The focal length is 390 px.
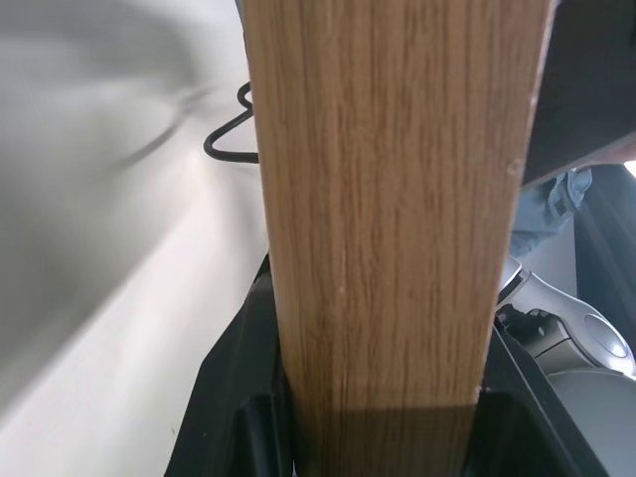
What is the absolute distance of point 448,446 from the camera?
60mm

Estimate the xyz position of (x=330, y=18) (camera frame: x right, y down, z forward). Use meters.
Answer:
(0.001, -0.026, 0.046)

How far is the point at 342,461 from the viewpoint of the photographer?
0.203 ft

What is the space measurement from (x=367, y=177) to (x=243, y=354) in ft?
0.113

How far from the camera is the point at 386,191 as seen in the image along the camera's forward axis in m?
0.050

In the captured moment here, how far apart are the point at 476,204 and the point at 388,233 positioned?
1.2cm

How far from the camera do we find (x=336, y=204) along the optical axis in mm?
50

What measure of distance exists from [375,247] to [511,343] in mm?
35

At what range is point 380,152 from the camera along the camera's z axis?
0.049m

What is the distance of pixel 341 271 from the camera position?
52mm

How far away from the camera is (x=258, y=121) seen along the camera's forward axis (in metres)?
0.051

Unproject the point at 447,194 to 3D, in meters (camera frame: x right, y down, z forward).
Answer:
(0.016, -0.006, 0.050)

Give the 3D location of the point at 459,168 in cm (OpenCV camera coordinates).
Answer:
(1.8, -0.9, 4.9)

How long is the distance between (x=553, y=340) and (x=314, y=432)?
26.8 cm

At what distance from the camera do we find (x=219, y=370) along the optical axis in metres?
0.060

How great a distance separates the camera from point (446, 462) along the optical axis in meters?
0.062
